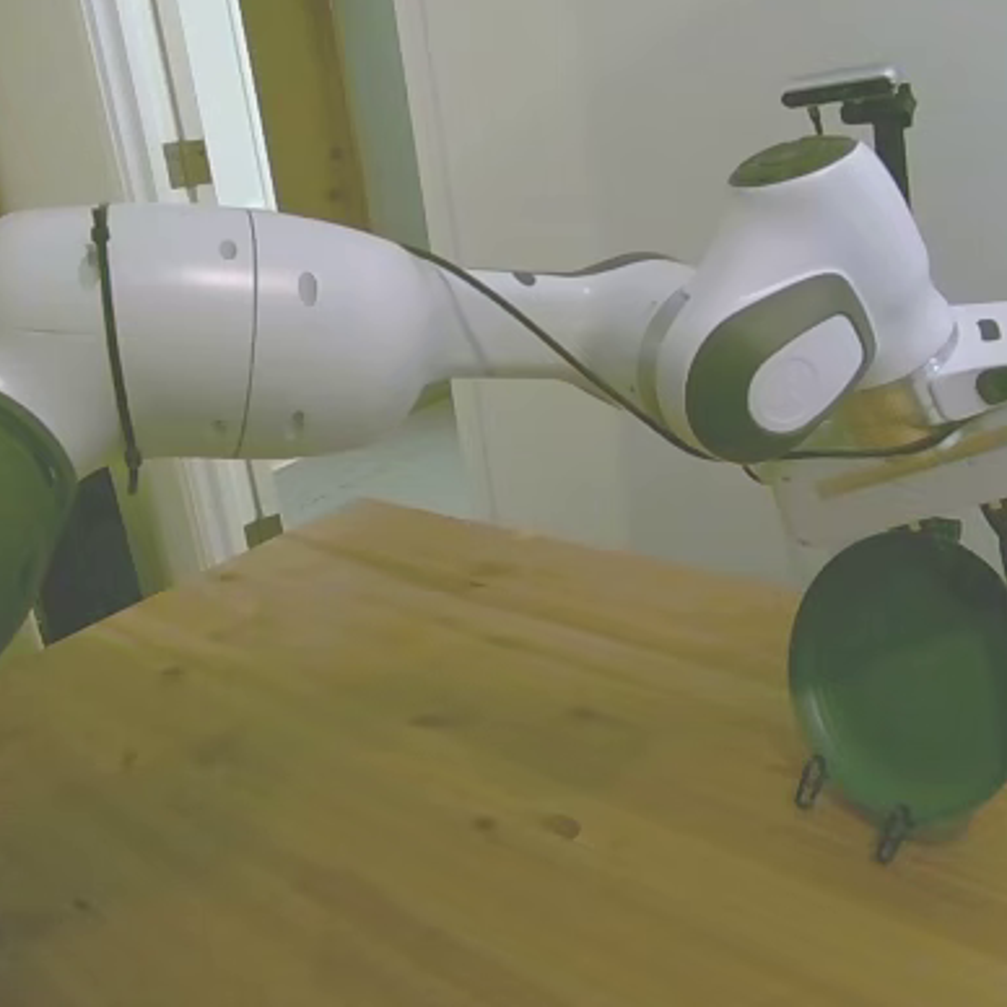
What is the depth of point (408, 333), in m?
0.445
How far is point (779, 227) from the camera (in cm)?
51.2
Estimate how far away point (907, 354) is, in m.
0.548
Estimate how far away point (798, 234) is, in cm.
51.2
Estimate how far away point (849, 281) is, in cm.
52.3
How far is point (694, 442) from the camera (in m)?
0.522
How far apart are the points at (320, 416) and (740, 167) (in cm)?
26.4
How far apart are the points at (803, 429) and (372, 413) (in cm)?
21.9
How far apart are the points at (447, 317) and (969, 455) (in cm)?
31.6
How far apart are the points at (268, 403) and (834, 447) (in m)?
0.358
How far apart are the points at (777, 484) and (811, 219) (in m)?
0.196
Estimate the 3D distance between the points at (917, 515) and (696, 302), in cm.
23.0
